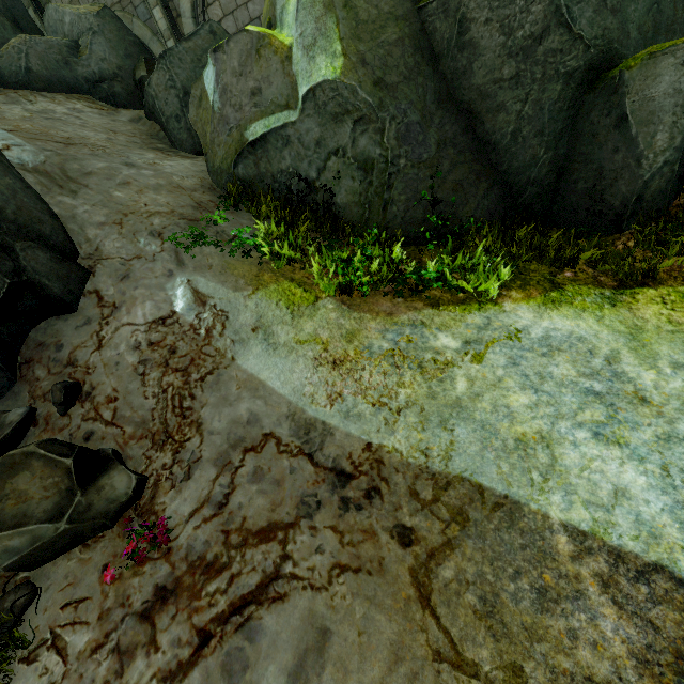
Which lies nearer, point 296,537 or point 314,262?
point 296,537

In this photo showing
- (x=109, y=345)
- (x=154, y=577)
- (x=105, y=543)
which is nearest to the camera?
(x=154, y=577)

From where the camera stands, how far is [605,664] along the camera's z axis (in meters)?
2.16

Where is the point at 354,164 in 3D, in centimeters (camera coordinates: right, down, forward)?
(22, -315, 605)

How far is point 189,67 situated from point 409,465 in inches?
401

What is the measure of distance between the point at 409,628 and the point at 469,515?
0.95 meters

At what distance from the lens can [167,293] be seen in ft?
16.2

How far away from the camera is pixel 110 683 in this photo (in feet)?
8.49

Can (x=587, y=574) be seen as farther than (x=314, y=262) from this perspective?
No

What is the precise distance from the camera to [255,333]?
178 inches

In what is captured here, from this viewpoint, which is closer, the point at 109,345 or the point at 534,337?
the point at 534,337

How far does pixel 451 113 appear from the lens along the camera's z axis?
581cm

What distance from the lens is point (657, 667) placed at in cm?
208

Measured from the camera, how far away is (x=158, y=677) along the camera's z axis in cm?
256

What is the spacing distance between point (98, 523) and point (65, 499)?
1.19 feet

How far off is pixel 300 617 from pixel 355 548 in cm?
63

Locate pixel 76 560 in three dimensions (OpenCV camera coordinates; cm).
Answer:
(-245, 202, 315)

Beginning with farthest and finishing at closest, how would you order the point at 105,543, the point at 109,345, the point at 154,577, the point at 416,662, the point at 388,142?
the point at 388,142
the point at 109,345
the point at 105,543
the point at 154,577
the point at 416,662

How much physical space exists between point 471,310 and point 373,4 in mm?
5251

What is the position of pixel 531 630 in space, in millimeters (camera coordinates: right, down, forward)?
(1310, 1989, 2361)

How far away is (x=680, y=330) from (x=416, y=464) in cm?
337

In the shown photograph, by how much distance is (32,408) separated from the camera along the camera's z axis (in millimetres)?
4066

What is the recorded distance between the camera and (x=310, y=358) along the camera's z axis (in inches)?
167
